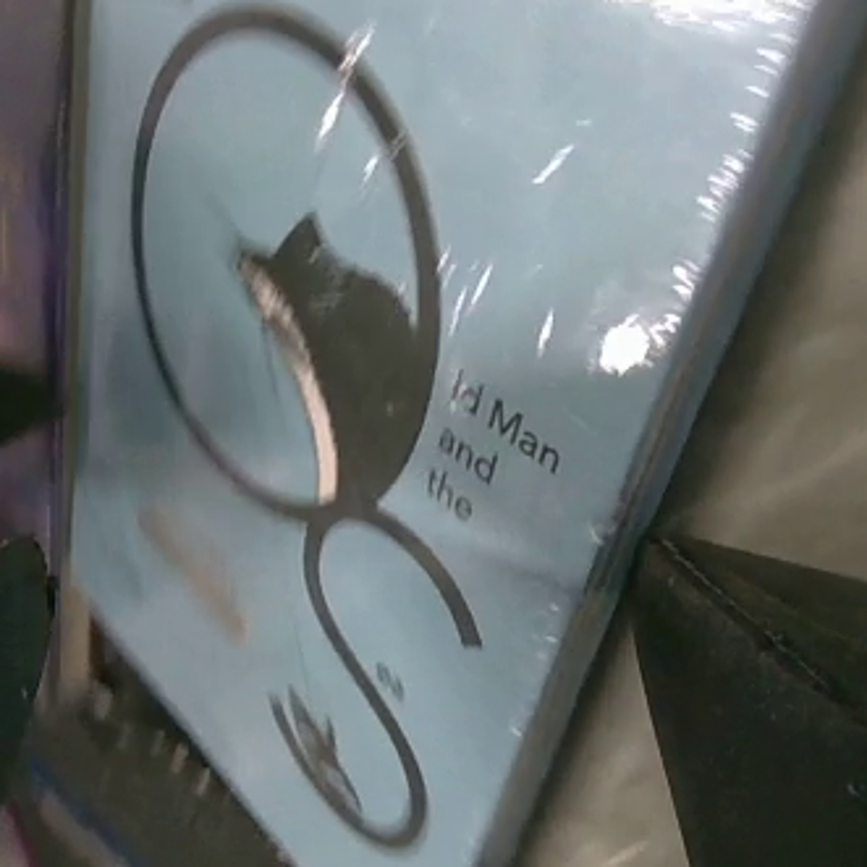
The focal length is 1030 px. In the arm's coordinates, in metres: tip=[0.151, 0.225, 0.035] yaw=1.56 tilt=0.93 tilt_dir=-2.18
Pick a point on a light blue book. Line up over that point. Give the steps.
Light blue book: at (457, 90)
Going straight down, the gripper lands at: (469, 508)
Error right in the image ≈ -0.008 m
Error up in the image ≈ 0.064 m
Image right, in the arm's axes = (cos(yaw), sin(yaw)) = (cos(1.56), sin(1.56)) = (0.011, 1.000)
Image up, in the arm's axes = (-sin(yaw), cos(yaw)) = (-1.000, 0.011)
Move = error right × image right + error up × image up = -0.008 × (0.011, 1.000) + 0.064 × (-1.000, 0.011) = (-0.064, -0.007) m
New position = tip + move = (0.151, 0.225) + (-0.064, -0.007) = (0.087, 0.218) m
Length of the move = √((-0.064)² + (-0.007)²) = 0.064 m
Lined up before moving (within 0.02 m)? 0.064 ≥ 0.02, so no
